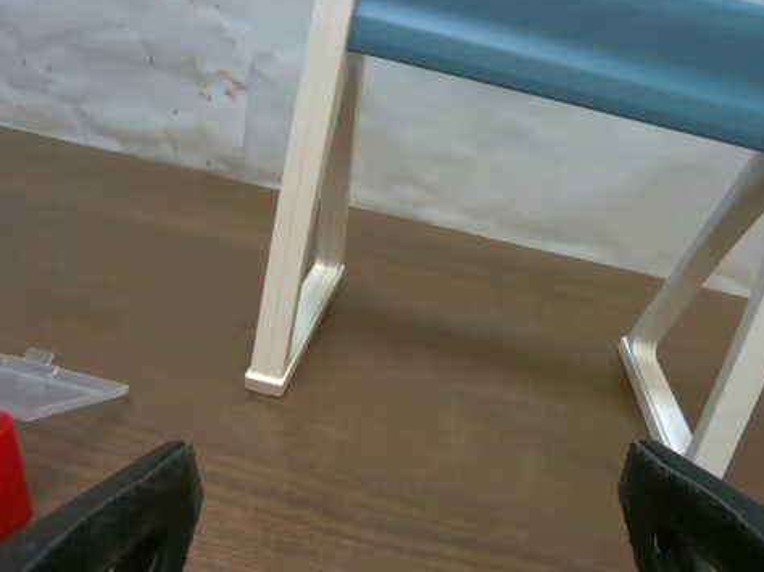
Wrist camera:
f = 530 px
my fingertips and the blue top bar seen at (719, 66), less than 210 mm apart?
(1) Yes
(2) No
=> (2) No
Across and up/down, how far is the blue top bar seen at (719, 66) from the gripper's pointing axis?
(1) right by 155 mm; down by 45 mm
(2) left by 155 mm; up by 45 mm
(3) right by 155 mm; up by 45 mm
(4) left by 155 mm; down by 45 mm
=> (3) right by 155 mm; up by 45 mm
